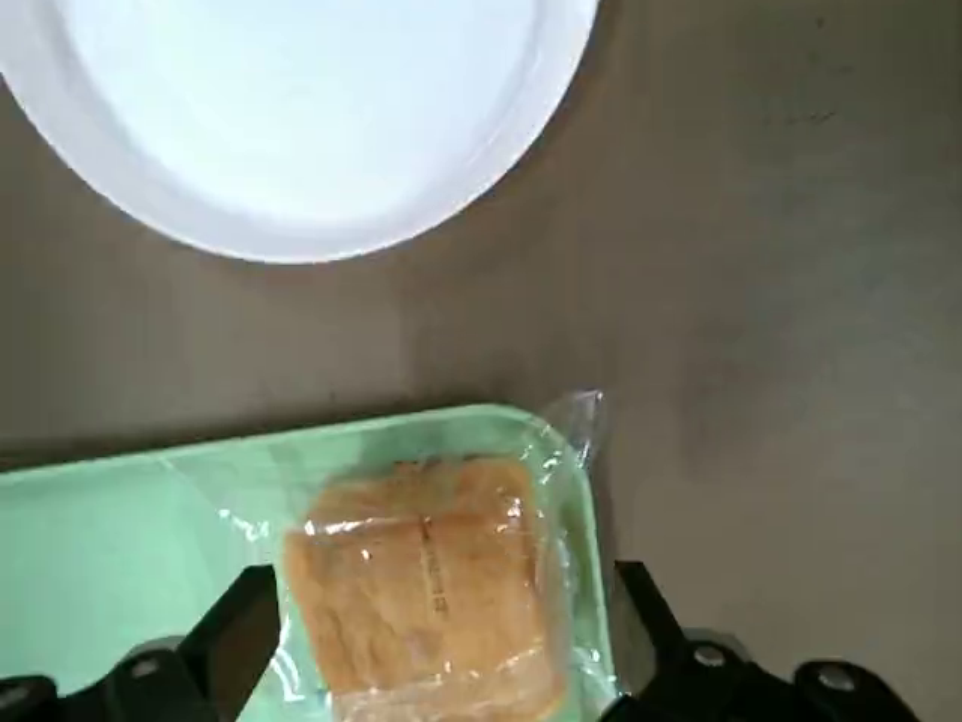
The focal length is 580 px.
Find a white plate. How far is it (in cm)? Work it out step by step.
Position in the image: (281, 131)
Edges: (41, 131), (540, 131)
Size in pixels = 540 - 41 = 499 px
Actual size: about 15.8 cm
Distance = focal length * actual size / size in pixels = 580 * 15.8 / 499 = 18.4 cm
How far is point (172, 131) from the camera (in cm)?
19.1
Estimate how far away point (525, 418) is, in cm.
19.8
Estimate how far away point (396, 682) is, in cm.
19.1
